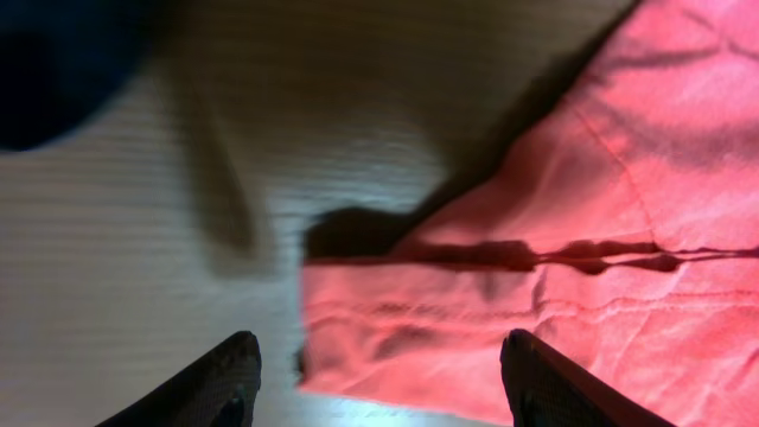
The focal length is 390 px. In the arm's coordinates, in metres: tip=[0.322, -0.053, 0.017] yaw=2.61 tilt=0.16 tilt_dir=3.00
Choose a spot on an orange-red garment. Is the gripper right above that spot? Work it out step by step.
Orange-red garment: pixel (594, 253)
Going straight down, the gripper lands at: (366, 294)
Error right in the picture: about 0.077 m
Error up in the picture: about 0.008 m
Picture right, in the arm's axes = (cos(yaw), sin(yaw)) = (cos(2.61), sin(2.61)) = (-0.862, 0.507)
Picture up, in the arm's axes = (-sin(yaw), cos(yaw)) = (-0.507, -0.862)
Move = error right * picture right + error up * picture up = 0.077 * (-0.862, 0.507) + 0.008 * (-0.507, -0.862) = (-0.070, 0.032) m
New position = tip + move = (0.322, -0.053) + (-0.070, 0.032) = (0.252, -0.021) m
Distance to move = sqrt((-0.070)^2 + 0.032^2) = 0.077 m
Lined up (within 0.02 m)? 0.077 >= 0.02, so no
